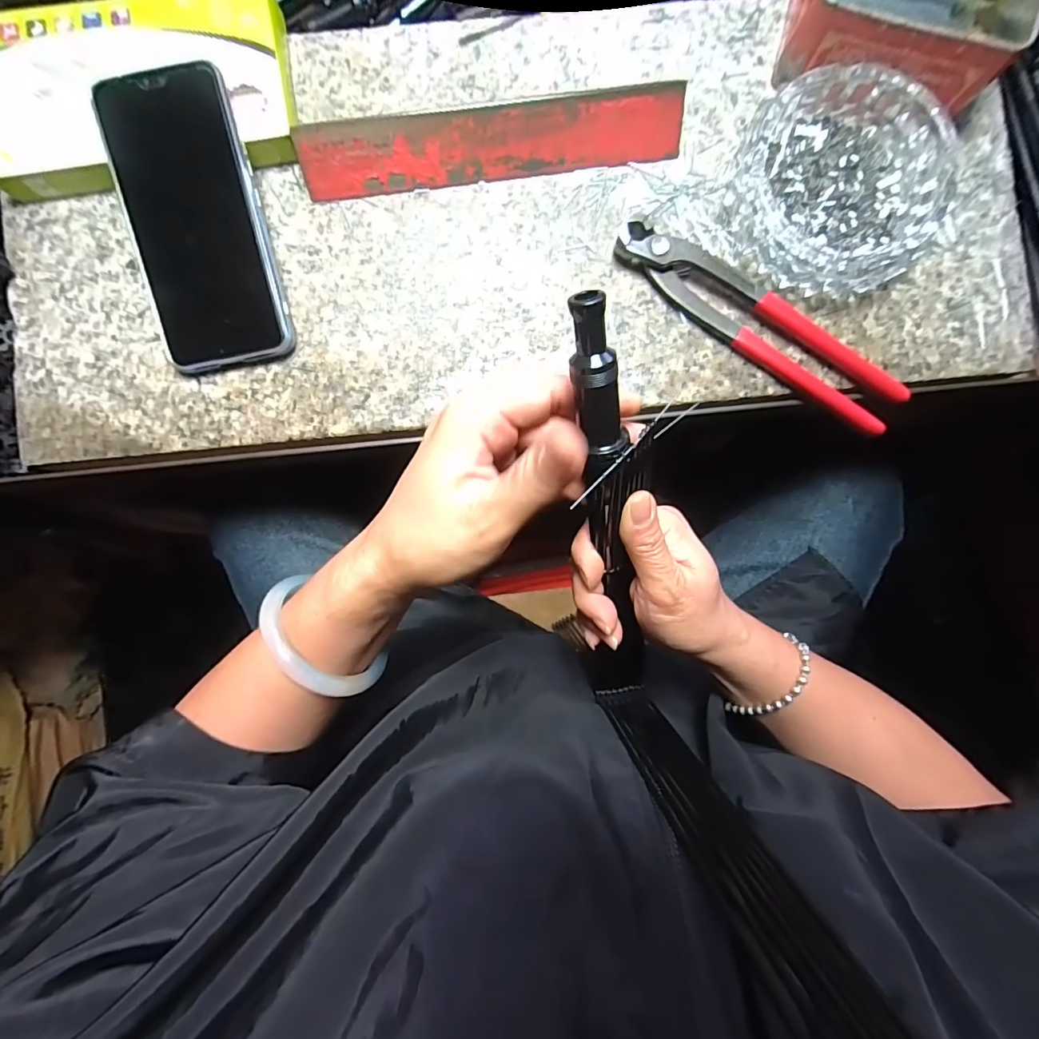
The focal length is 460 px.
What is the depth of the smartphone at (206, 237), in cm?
27.0
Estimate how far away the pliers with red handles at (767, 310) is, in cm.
28.2
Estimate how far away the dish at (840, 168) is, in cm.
28.0
